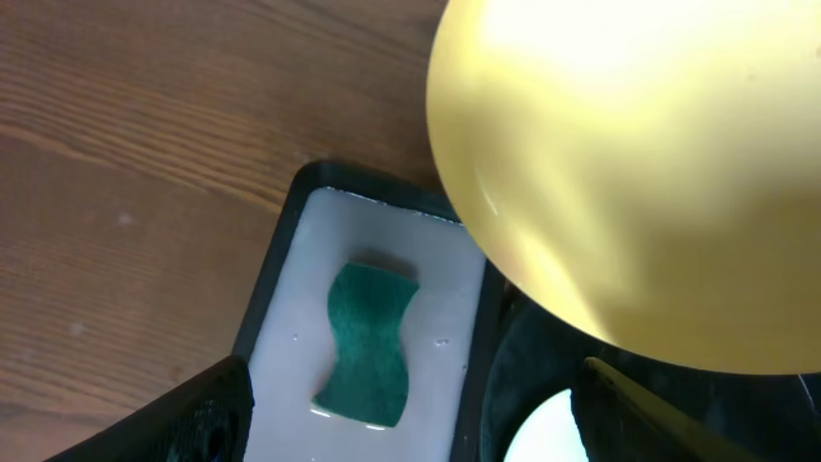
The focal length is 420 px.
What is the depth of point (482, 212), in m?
0.193
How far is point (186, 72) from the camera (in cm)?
39.2
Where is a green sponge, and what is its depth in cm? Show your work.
Position in the image: (363, 395)
Edges: (357, 419), (379, 268)
Apparent span = sqrt((379 - 357)^2 + (419 - 268)^2) = 153 px
Physical span ≈ 11.2 cm
Distance = focal length * physical span / apparent span = 420 * 11.2 / 153 = 30.7 cm
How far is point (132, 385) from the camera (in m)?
0.310
